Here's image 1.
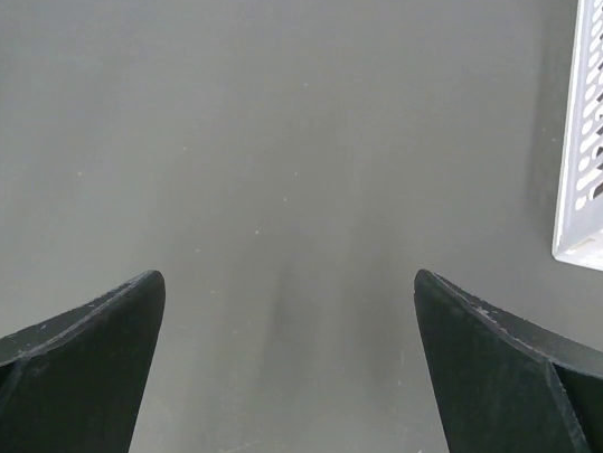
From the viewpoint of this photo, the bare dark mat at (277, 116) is 301mm away.
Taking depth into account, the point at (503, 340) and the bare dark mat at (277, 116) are 241mm apart.
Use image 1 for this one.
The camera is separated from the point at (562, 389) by 69mm.
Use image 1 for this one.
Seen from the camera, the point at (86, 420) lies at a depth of 93mm.
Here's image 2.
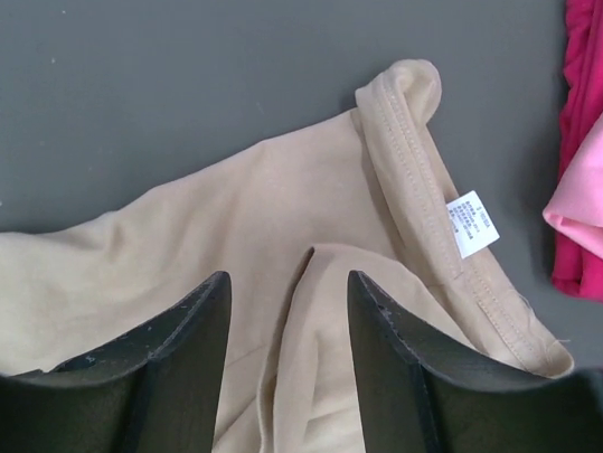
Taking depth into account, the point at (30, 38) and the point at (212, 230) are 142mm apart.
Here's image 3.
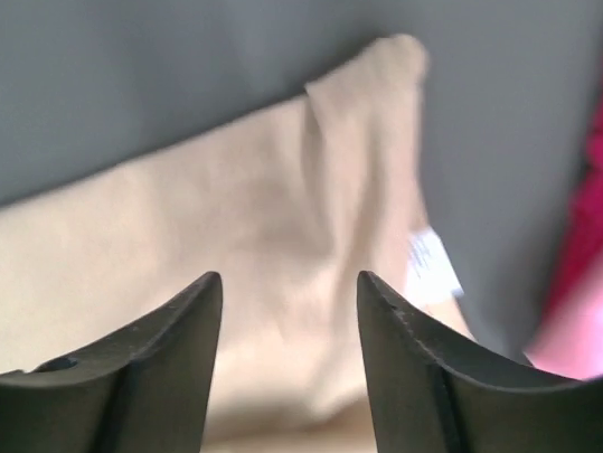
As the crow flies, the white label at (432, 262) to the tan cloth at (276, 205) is 74mm.
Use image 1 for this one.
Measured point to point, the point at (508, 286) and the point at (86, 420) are 227mm apart.
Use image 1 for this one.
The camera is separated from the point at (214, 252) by 273mm.
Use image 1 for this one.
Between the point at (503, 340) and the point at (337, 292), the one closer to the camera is the point at (503, 340).
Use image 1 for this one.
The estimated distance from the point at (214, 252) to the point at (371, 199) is 103mm.
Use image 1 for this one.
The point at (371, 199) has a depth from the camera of 275mm.
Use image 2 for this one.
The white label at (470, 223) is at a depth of 235mm.
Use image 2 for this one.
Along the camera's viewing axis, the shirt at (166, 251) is 224mm out.
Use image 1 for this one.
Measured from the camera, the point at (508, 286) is 250mm away.
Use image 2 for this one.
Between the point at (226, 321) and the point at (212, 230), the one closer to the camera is the point at (226, 321).
